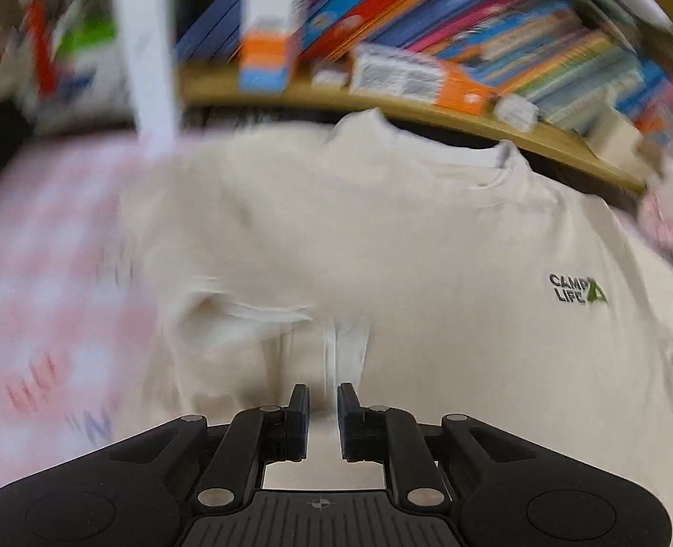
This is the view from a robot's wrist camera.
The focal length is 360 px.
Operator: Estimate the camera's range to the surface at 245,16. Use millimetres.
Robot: Approximately 239 mm.
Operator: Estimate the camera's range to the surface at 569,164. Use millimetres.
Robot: Approximately 400 mm.
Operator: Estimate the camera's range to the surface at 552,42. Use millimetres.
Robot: Approximately 317 mm.
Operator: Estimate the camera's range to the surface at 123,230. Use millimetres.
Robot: Approximately 249 mm.
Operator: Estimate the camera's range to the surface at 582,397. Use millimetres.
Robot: Approximately 204 mm.
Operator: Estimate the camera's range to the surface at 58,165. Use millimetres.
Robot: Approximately 303 mm.
